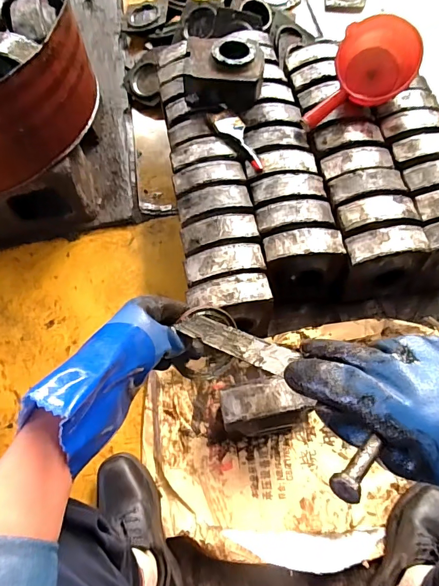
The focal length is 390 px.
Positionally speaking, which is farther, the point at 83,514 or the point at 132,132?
the point at 132,132

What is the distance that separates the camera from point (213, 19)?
3.510ft

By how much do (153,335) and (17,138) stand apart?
1.852 feet

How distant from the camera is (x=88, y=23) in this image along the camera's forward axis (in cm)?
125.1

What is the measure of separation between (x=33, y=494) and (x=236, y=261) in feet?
1.697

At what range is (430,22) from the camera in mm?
1226

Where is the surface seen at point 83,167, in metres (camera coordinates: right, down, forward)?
(-0.322, -0.297, 0.921)

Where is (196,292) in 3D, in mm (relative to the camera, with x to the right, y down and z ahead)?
(-43, -1, 708)

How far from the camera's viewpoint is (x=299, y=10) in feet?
4.123

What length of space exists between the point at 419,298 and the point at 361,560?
50.4cm

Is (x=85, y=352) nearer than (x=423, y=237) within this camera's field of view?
Yes

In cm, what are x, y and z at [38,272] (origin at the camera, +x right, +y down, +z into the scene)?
(-42.4, -4.9, 91.5)

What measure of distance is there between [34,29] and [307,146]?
56.8cm

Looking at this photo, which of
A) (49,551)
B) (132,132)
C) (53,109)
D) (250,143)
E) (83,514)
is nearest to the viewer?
(49,551)

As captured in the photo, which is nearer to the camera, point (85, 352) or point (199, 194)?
point (85, 352)

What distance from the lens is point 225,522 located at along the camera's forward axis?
658 mm

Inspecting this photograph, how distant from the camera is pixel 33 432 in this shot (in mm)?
302

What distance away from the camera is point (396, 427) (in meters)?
0.252

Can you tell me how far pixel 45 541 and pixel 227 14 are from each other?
122.3cm

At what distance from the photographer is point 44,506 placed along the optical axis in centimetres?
28.5

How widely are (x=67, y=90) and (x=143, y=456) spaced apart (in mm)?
710

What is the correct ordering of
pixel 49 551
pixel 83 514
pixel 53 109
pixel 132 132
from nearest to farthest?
1. pixel 49 551
2. pixel 83 514
3. pixel 53 109
4. pixel 132 132

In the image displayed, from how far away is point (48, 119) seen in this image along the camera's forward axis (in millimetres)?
729
